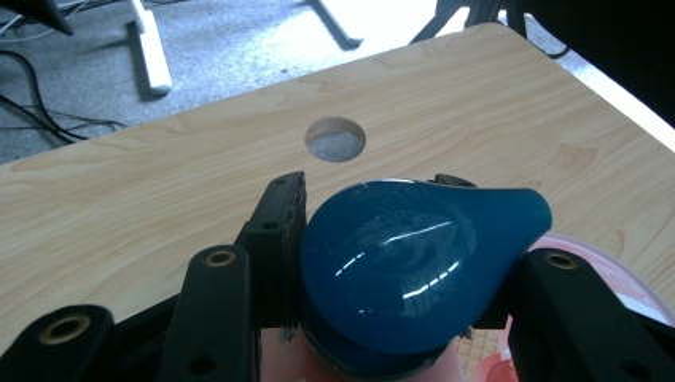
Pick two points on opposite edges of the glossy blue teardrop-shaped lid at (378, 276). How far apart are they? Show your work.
Real span ≈ 4.3 cm
Edges: (301, 271), (498, 286)
Span in the image = √((498 - 301)² + (286 - 271)²) = 198 px
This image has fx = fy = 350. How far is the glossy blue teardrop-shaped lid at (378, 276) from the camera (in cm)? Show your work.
Distance from the camera = focal length · real span / span in the image = 350 · 4.3 / 198 = 7.6 cm
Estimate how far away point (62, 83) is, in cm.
120.9
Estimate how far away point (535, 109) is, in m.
0.310
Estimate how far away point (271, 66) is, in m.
1.284
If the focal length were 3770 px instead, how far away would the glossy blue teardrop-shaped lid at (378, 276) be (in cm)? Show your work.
Distance from the camera = focal length · real span / span in the image = 3770 · 4.3 / 198 = 81.9 cm
